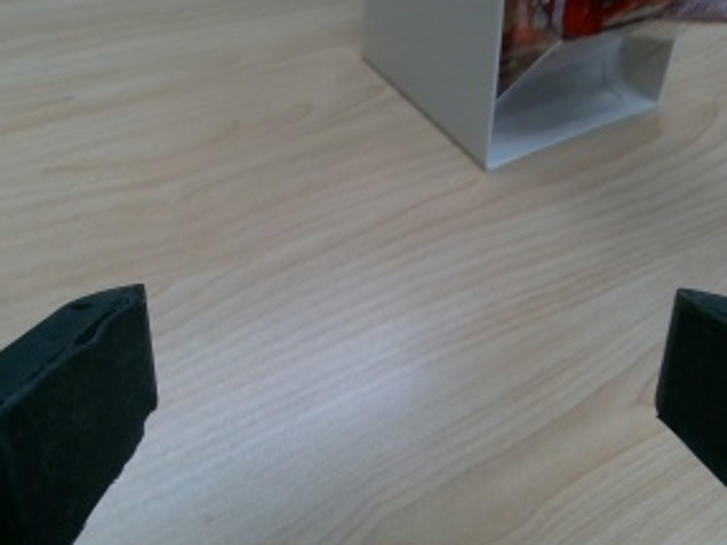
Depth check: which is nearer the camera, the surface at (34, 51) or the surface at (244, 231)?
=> The surface at (244, 231)
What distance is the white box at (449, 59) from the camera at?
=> 0.279 meters
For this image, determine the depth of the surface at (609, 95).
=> 0.341 meters
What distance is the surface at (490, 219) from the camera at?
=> 0.265 meters
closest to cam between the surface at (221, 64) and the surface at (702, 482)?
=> The surface at (702, 482)
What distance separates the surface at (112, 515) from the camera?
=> 0.168 meters
